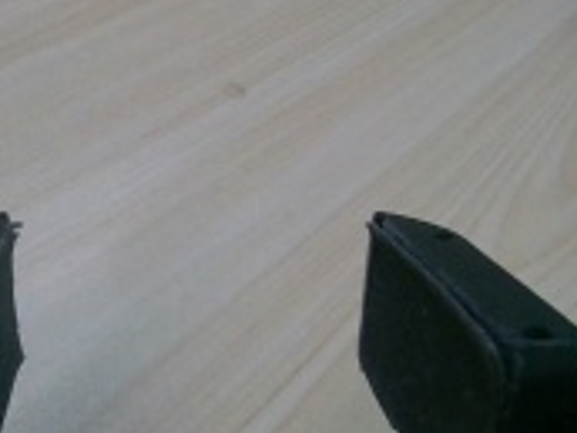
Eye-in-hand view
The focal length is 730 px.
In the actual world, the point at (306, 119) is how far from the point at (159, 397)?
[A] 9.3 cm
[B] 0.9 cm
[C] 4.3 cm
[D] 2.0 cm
[A]
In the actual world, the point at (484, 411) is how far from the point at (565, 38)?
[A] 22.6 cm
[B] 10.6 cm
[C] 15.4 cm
[A]
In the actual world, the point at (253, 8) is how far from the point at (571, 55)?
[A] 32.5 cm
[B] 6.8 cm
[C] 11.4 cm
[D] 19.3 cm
[C]
